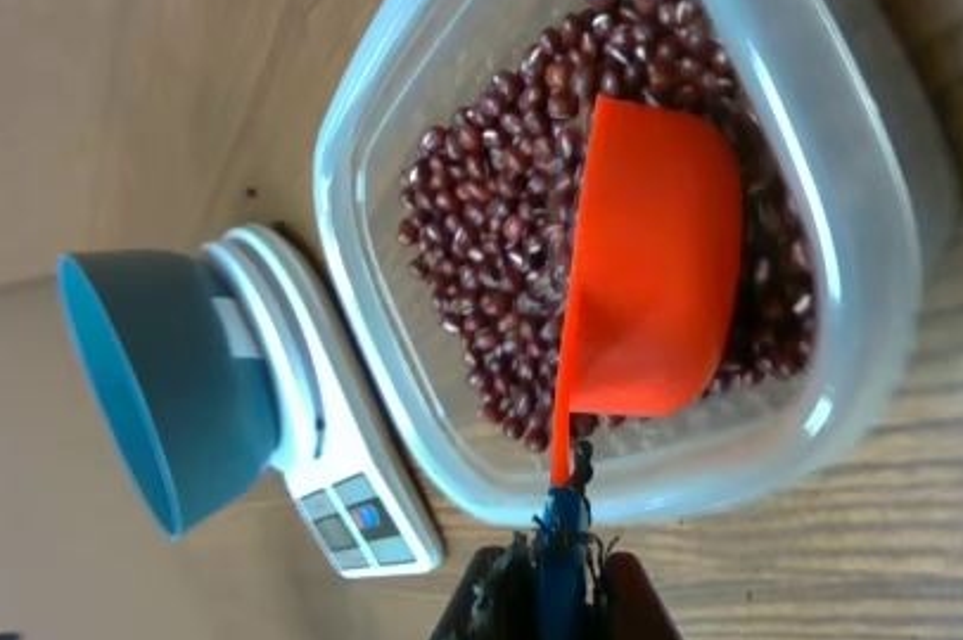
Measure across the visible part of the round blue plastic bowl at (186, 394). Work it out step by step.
True span ≈ 14.0 cm
Edges: (119, 251), (234, 496)
Apparent span = √((234 − 119)² + (496 − 251)²) = 271 px
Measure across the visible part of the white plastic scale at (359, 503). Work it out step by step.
True span ≈ 21.4 cm
Edges: (236, 228), (387, 573)
Apparent span = √((387 − 236)² + (573 − 228)²) = 377 px
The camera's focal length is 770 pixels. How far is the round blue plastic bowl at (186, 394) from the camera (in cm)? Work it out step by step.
Distance = focal length × true span ÷ apparent span = 770 × 14.0 ÷ 271 = 39.8 cm
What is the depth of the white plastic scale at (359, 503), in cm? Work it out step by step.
Distance = focal length × true span ÷ apparent span = 770 × 21.4 ÷ 377 = 43.7 cm
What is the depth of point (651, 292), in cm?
13.7
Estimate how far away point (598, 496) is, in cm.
16.1
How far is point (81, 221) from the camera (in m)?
0.915
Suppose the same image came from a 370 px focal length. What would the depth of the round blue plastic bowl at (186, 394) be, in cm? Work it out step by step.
Distance = focal length × true span ÷ apparent span = 370 × 14.0 ÷ 271 = 19.1 cm
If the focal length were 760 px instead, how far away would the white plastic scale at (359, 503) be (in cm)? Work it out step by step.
Distance = focal length × true span ÷ apparent span = 760 × 21.4 ÷ 377 = 43.1 cm
